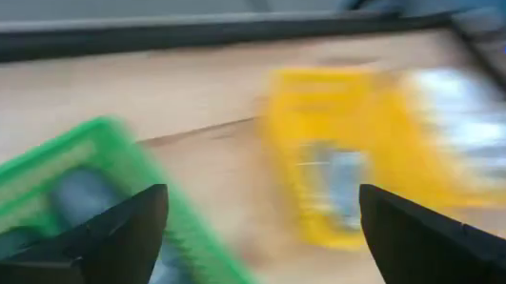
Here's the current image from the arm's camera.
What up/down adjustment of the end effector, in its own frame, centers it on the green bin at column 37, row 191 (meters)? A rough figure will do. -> In the end effector's frame, the vertical correction needed to align with the green bin at column 37, row 191 is 0.03 m down.
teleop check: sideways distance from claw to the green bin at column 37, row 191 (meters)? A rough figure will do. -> With respect to the gripper tips, the lateral displacement of the green bin at column 37, row 191 is 0.13 m to the left.
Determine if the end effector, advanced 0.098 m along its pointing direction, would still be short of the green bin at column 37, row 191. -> No.
